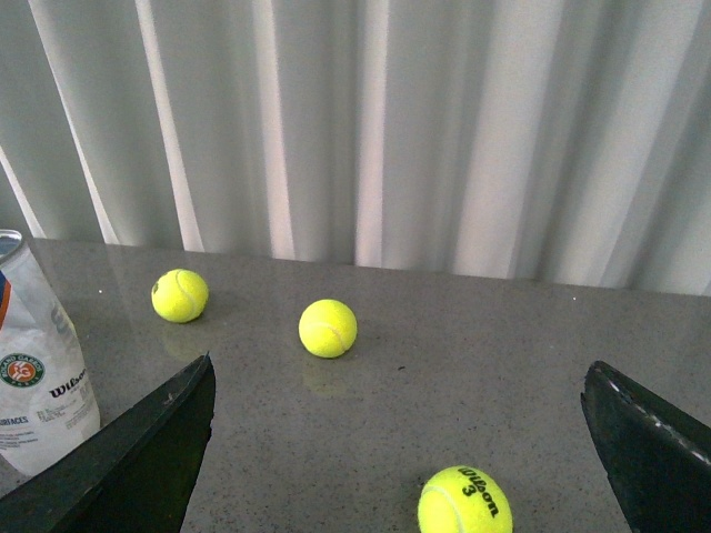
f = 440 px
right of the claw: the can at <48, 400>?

no

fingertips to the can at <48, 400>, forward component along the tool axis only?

162 mm

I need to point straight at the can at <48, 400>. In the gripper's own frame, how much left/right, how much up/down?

left 242 mm, then down 181 mm

